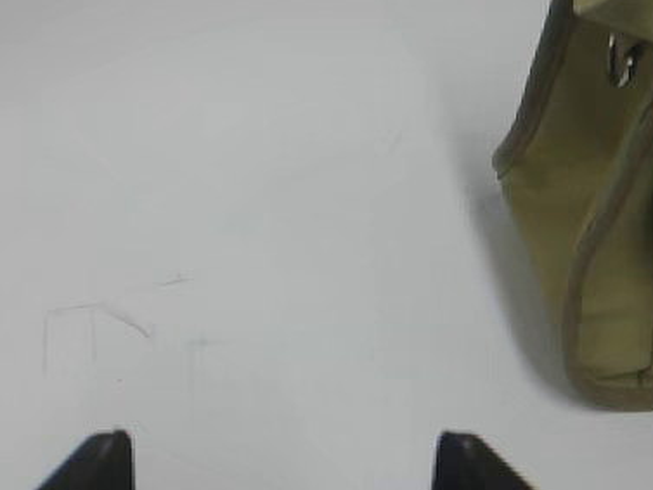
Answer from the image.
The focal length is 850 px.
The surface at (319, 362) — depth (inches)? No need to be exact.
About 16 inches
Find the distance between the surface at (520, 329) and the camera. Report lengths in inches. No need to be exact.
About 16 inches
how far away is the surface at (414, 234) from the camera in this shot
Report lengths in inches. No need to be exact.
About 18 inches
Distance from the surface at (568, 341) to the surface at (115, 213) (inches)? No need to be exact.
About 10 inches
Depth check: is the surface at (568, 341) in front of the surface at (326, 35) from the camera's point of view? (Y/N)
Y
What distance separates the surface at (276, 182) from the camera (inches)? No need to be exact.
About 19 inches
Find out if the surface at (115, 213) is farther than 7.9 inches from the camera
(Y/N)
Y
